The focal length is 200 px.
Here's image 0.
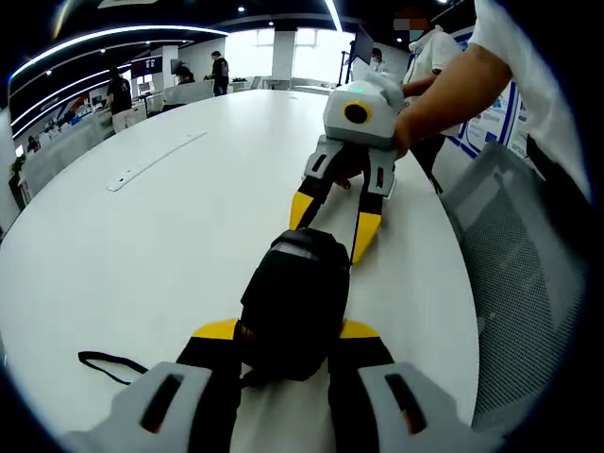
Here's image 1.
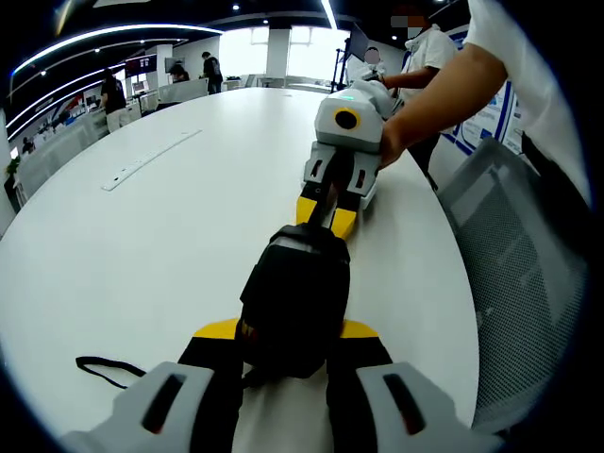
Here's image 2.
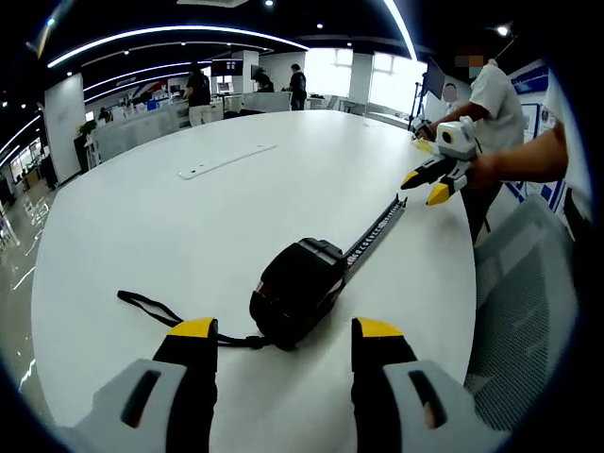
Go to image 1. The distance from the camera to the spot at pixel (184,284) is 0.150 metres.
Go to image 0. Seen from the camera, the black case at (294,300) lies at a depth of 0.073 metres.
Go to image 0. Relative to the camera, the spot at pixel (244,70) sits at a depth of 4.192 metres.
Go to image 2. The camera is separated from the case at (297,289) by 0.119 metres.
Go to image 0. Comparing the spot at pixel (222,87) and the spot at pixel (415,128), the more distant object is the spot at pixel (222,87).
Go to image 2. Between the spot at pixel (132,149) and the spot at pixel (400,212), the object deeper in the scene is the spot at pixel (132,149).
